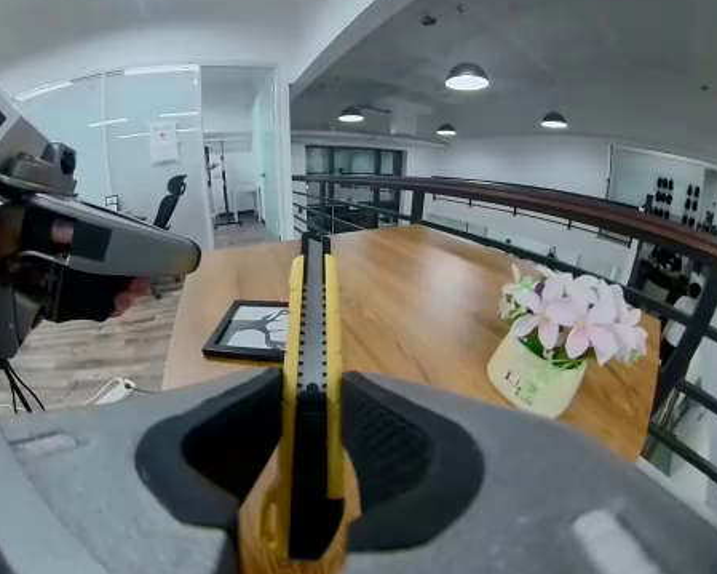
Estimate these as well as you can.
Checking: how far is pixel <323, 66> from my camera right now?
Options: 0.6 m | 0.3 m | 1.0 m | 1.8 m
1.8 m
Can you see whether pixel <117, 371> or pixel <288, 77> is farther from the camera?
Options: pixel <117, 371> | pixel <288, 77>
pixel <288, 77>
What's the depth of pixel <286, 93> in this frame?
Options: 7.8 m | 2.3 m | 3.4 m | 5.2 m
2.3 m
Does pixel <208, 291> fall at a range of less than 0.2 m from the camera?
Options: No | Yes
No
From the camera's point of view, is pixel <96, 197> or pixel <230, 237> farther away?
Options: pixel <96, 197> | pixel <230, 237>
pixel <230, 237>
distance pixel <286, 93> and pixel <230, 237>
Options: 2.4 m | 1.1 m
2.4 m
